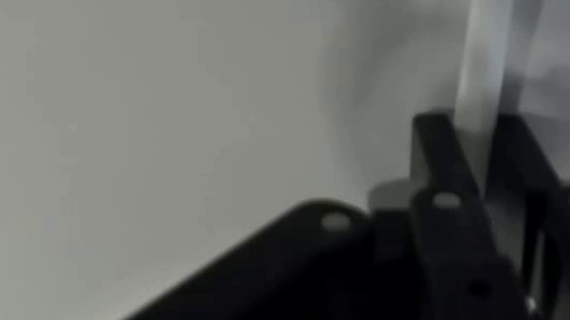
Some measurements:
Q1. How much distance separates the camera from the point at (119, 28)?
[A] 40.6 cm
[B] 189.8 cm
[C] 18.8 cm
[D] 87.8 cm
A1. [C]

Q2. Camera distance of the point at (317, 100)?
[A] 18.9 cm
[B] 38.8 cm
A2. [A]

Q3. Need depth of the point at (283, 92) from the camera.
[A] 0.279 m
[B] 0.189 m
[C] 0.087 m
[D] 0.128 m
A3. [B]

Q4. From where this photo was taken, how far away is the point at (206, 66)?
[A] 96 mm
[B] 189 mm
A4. [B]

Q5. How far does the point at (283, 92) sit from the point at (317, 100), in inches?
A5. 0.3 in

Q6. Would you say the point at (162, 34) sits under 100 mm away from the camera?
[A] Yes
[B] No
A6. [B]

